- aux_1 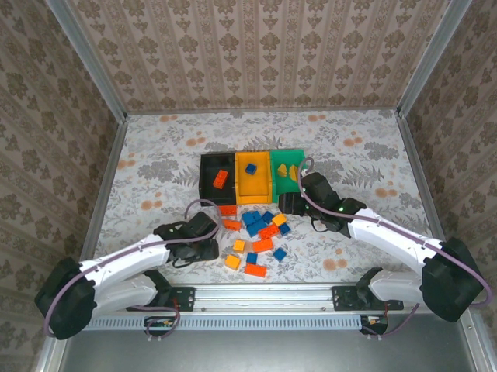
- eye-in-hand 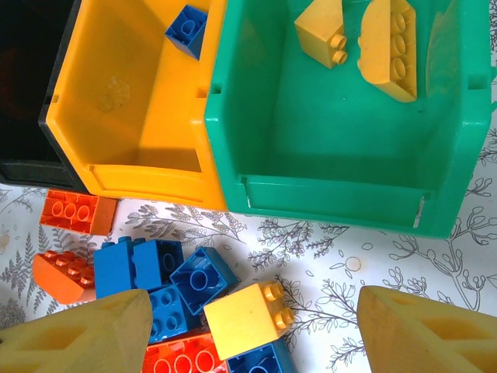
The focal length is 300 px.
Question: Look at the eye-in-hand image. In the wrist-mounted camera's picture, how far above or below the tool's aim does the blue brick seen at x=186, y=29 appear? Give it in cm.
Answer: 8.4 cm up.

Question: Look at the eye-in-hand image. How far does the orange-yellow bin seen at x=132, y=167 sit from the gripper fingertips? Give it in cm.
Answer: About 15.1 cm.

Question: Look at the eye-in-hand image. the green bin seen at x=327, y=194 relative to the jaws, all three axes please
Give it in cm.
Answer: 4.0 cm right / 0.0 cm up / 7.3 cm forward.

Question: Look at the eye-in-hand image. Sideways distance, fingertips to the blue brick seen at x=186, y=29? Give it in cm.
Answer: 5.3 cm left.

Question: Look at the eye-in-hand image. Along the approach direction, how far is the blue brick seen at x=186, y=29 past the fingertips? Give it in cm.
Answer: About 21.5 cm.

